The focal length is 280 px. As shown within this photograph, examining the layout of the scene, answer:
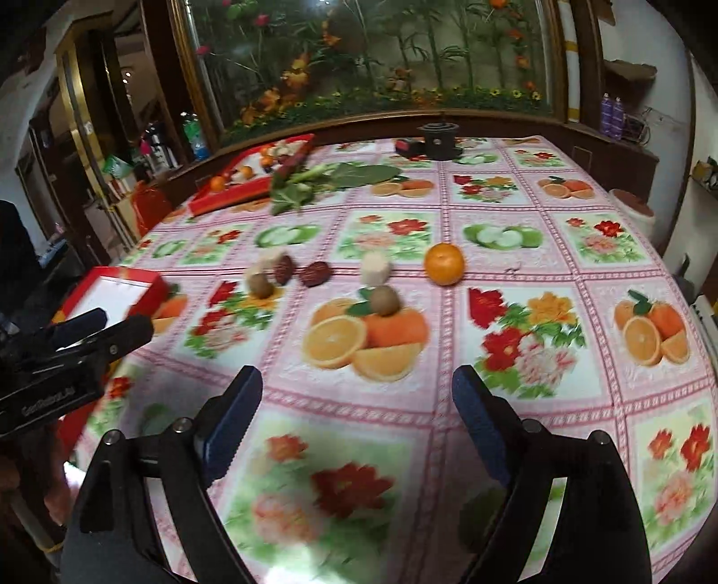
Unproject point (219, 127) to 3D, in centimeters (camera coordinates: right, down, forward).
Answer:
(-74.6, -92.4, 117.7)

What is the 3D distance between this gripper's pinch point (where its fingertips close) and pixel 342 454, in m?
0.050

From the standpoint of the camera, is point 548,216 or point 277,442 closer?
point 277,442

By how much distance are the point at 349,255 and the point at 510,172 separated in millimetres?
294

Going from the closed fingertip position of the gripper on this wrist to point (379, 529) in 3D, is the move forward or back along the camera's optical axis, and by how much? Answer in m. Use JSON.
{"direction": "back", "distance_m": 0.030}

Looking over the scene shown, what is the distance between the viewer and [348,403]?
0.156m

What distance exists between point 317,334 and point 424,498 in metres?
0.131

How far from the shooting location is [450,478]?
11.3 cm

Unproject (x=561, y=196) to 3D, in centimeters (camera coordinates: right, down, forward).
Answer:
(26.5, -12.8, 26.5)

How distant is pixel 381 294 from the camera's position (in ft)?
0.628

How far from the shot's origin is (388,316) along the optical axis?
198mm

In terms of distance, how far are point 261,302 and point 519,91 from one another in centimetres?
136.6

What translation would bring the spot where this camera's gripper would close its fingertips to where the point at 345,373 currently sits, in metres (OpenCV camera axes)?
(-0.007, 0.013, 0.042)

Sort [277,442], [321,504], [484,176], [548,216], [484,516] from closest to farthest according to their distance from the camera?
[484,516] < [321,504] < [277,442] < [548,216] < [484,176]

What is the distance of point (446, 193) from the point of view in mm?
321

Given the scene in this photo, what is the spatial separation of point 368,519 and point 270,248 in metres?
0.251

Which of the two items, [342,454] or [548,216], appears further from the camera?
[548,216]

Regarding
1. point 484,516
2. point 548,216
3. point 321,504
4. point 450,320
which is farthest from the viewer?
point 548,216

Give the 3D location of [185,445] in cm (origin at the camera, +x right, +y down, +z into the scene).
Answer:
(-4.9, 4.3, 6.0)

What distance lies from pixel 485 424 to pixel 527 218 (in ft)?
0.861

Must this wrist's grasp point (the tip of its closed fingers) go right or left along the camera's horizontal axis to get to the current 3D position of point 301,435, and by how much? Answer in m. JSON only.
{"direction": "left", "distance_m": 0.033}

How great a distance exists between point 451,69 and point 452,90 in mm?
111

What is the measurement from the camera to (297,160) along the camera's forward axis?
1.593ft

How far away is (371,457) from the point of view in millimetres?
129

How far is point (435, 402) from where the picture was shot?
0.145 m

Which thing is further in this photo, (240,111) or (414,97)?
(240,111)

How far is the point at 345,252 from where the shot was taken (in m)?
0.262
